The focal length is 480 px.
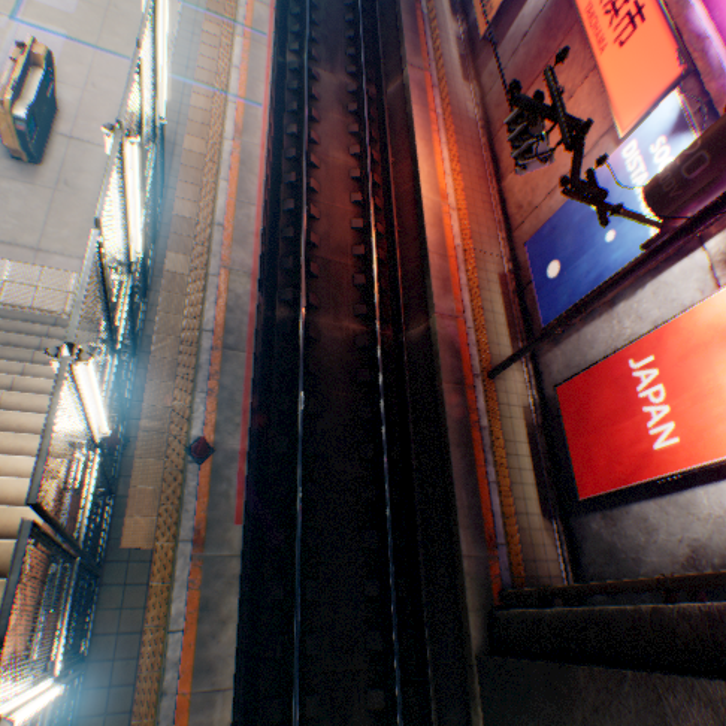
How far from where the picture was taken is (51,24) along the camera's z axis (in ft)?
39.3

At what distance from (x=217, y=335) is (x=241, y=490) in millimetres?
3239

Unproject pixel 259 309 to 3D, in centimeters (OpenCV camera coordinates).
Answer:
(-239, -117, 1126)

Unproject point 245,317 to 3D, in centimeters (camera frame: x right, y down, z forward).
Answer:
(-248, -92, 1031)

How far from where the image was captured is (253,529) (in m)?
9.48

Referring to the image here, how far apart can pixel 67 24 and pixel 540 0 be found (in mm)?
12965

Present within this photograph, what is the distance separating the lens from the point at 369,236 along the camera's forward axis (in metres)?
14.3

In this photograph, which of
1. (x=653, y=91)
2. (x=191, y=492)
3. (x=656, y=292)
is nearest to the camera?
(x=191, y=492)

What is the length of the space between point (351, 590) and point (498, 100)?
51.9 ft

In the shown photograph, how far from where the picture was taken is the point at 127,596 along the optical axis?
7.18 m

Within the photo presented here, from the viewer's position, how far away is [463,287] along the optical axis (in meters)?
13.3

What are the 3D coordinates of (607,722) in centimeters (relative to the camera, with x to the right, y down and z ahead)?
(330, 486, 597)

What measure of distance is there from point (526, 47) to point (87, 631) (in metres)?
18.5

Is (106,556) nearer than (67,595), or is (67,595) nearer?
(67,595)

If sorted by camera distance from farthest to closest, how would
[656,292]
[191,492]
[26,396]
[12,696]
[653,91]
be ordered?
[653,91], [656,292], [191,492], [26,396], [12,696]

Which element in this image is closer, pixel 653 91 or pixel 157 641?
pixel 157 641

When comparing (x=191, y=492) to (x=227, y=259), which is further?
(x=227, y=259)

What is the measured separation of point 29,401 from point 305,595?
5.95 m

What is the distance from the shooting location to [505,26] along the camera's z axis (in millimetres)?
16993

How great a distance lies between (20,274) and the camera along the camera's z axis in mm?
8938

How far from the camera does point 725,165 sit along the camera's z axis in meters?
6.31

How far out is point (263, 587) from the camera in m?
9.12

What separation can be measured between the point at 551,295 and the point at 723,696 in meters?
8.52
